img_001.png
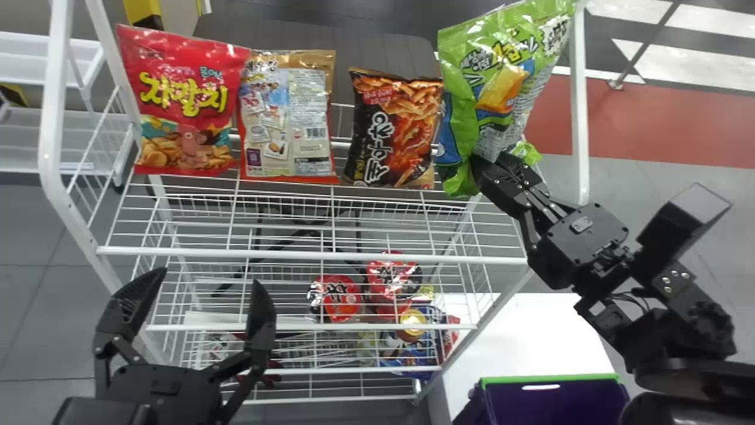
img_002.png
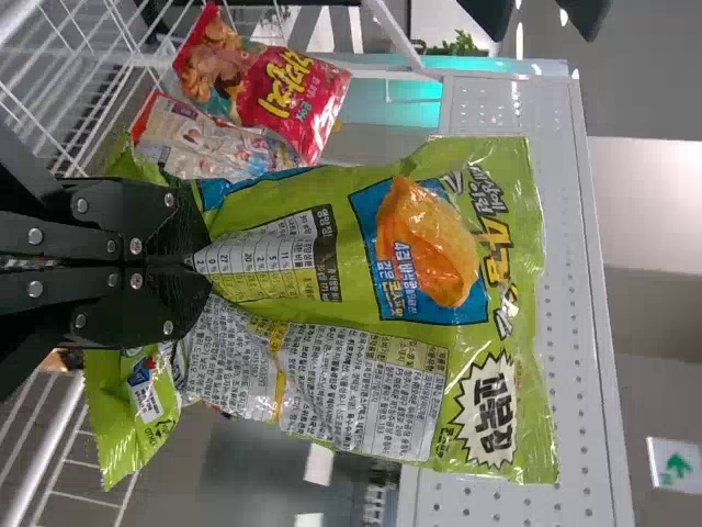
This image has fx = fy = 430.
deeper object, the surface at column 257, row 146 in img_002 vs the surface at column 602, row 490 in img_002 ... The surface at column 257, row 146 in img_002
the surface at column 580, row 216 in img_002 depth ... 502mm
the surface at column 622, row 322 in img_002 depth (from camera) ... 1854mm
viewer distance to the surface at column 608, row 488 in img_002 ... 367mm
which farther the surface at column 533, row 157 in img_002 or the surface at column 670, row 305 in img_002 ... The surface at column 670, row 305 in img_002
